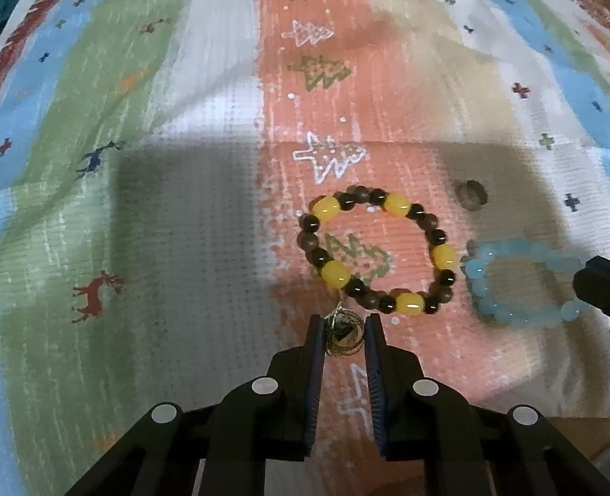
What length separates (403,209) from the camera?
175mm

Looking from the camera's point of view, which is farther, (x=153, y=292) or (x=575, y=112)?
(x=575, y=112)

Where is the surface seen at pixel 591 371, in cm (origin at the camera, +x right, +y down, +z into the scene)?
(19.3, 8.7, 14.8)

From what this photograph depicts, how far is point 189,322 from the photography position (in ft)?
0.491

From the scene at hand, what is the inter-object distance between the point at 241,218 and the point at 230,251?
0.061ft

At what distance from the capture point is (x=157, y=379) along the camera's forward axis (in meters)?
0.138

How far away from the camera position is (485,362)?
0.152m

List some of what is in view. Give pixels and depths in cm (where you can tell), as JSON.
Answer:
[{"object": "yellow-and-brown bead bracelet", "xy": [378, 253]}, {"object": "pendant", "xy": [343, 332], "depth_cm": 12.3}]

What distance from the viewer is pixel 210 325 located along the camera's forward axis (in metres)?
0.150

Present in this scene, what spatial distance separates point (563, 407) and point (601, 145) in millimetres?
262

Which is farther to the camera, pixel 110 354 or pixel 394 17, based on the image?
pixel 394 17

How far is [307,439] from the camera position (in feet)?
0.222

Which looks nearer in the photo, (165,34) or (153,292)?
(153,292)

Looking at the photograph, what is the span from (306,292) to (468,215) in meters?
0.110

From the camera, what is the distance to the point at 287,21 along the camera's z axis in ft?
0.758

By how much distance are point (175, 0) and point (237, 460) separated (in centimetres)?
35.9

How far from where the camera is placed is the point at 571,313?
0.535 feet

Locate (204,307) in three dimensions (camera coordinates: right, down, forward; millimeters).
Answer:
(-50, 29, 153)
